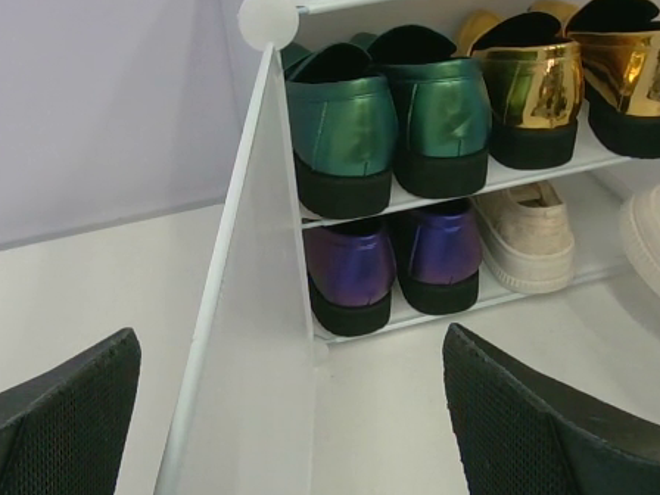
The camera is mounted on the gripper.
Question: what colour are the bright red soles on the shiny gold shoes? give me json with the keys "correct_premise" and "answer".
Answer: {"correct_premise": false, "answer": "the soles on the gold shoes are black, not red"}

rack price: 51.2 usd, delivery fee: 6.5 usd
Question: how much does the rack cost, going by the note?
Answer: 51.2 usd

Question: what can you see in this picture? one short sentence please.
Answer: there are shiny green, gold and purple shoes and some off-white ones on a white rack, with two dark gripper fingers in front.

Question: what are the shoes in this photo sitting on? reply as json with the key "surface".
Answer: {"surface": "white shelves"}

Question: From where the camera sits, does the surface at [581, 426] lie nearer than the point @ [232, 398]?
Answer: yes

